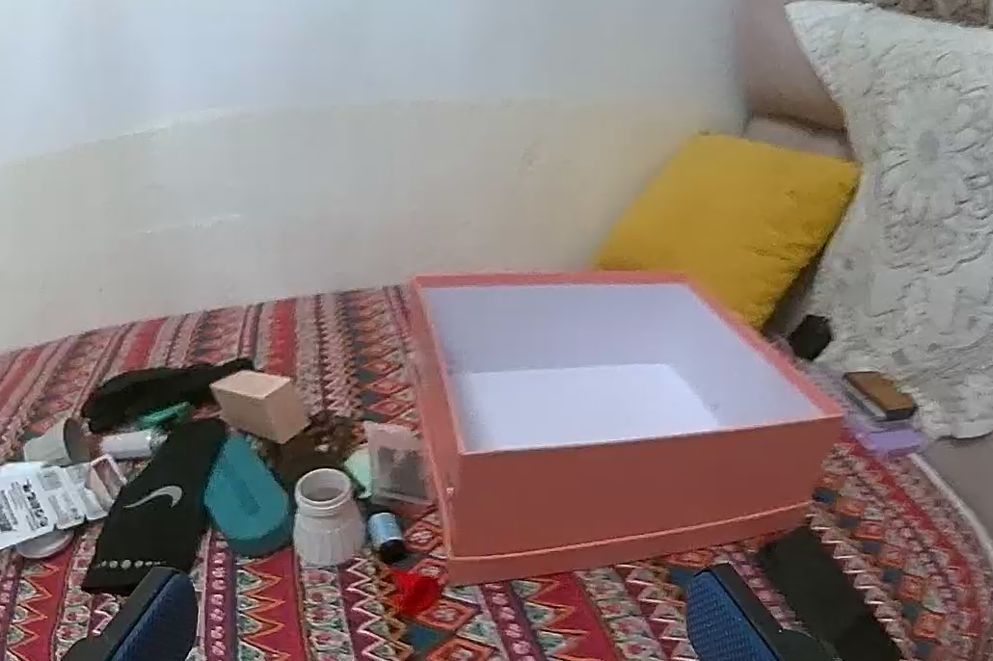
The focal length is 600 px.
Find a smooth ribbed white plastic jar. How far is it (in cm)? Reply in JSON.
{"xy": [324, 516], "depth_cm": 43.8}
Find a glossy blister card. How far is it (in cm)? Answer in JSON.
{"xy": [32, 505], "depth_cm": 45.2}
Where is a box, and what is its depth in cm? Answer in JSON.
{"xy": [633, 488], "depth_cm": 41.2}
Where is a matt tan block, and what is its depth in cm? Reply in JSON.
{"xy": [261, 402], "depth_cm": 52.8}
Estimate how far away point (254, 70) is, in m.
0.761
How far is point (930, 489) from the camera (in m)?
0.520
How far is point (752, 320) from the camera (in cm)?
77.3
